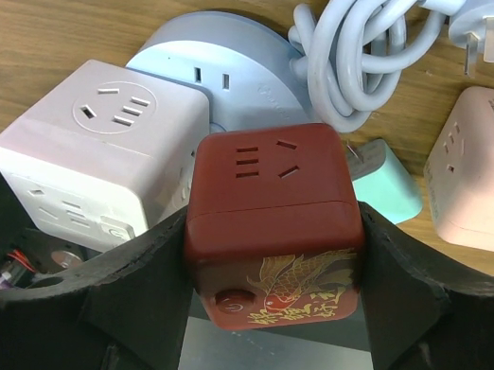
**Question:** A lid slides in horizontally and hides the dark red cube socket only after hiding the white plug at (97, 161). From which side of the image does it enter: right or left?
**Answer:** left

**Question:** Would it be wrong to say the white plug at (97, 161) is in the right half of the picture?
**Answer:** yes

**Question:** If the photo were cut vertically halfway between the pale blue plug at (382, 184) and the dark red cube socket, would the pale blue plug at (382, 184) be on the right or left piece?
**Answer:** right

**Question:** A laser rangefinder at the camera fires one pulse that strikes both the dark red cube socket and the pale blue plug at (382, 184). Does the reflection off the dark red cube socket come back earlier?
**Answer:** yes

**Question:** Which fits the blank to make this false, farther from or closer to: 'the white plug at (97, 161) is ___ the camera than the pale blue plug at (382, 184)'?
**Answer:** farther from

